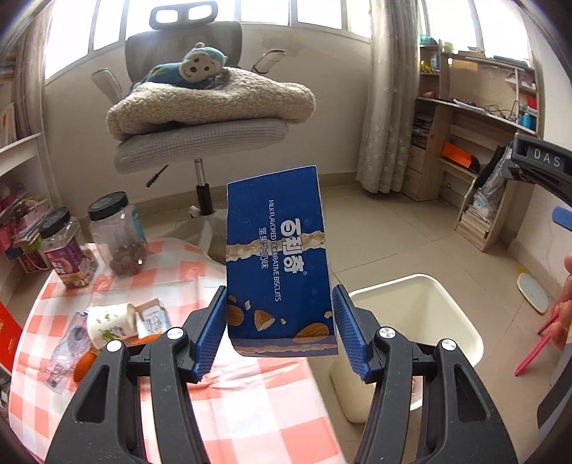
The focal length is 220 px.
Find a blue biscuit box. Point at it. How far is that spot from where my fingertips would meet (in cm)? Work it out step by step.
Where the fingertips would meet: pixel (281, 293), depth ≈ 13.1 cm
Blue biscuit box: pixel (277, 257), depth ≈ 10.8 cm
Ahead = object depth - fingertip depth = 10.8 - 13.1 = -2.3 cm
Right of the fingertips ≈ -0.2 cm
Down from the fingertips ≈ -2.4 cm
Straight-line distance = √(ahead² + right² + down²) = √((-2.3)² + (-0.2)² + (-2.4)²) = 3.3 cm
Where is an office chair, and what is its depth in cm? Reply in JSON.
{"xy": [200, 143], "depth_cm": 41.8}
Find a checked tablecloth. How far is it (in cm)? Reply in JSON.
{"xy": [250, 410], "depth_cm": 19.6}
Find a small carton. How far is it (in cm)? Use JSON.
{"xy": [153, 316], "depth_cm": 27.5}
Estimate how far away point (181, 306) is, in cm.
32.5
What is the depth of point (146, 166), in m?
0.392
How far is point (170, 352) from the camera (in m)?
0.062
